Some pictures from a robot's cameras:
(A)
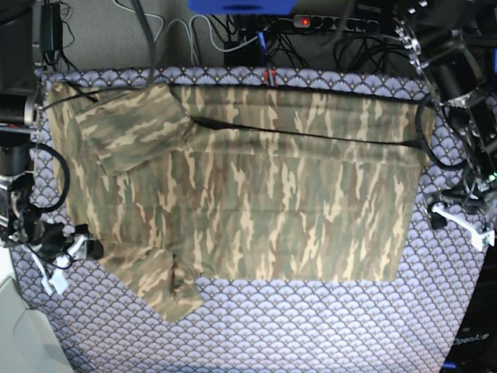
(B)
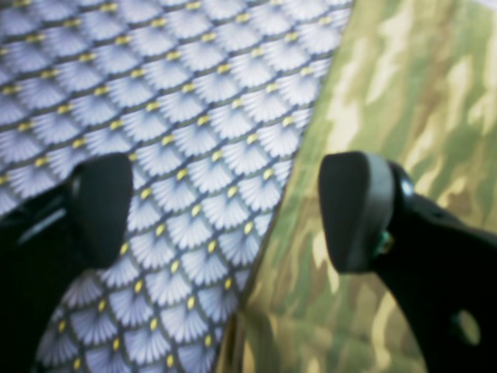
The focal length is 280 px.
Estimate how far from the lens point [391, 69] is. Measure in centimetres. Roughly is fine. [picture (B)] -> Roughly 21cm from the viewpoint.
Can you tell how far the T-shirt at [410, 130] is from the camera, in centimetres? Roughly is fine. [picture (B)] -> 21cm, roughly.
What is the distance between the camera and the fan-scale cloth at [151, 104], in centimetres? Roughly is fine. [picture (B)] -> That's 20cm.
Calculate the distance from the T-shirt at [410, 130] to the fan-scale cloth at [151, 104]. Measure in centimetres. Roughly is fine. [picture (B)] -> It's about 19cm.
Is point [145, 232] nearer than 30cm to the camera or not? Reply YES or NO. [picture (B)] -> YES.
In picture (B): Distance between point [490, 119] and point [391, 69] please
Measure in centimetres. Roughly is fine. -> 8cm
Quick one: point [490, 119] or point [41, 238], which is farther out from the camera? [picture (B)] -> Point [490, 119] is farther.
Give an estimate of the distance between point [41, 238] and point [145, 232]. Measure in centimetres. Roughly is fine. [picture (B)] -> I'd say 14cm.
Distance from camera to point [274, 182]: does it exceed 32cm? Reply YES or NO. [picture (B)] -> NO.
